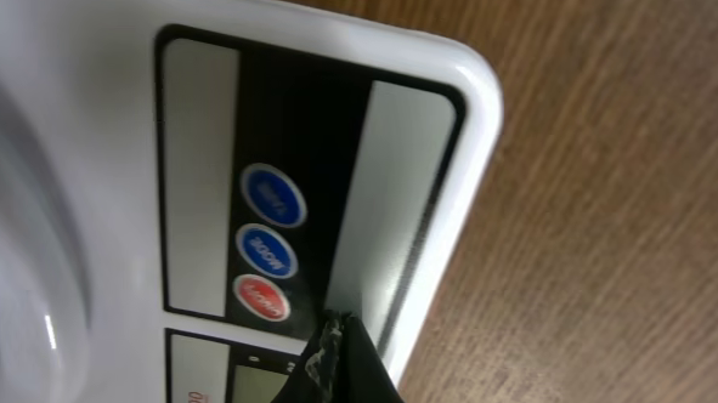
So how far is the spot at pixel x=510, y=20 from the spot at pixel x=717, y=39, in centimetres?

3.4 cm.

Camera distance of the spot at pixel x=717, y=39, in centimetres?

6.9 cm.

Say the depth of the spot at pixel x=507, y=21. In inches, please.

2.9 in.

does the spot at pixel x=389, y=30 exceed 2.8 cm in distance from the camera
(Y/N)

Y.

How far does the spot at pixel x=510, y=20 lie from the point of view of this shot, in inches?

2.9 in.

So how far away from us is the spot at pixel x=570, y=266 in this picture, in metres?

0.093 m.

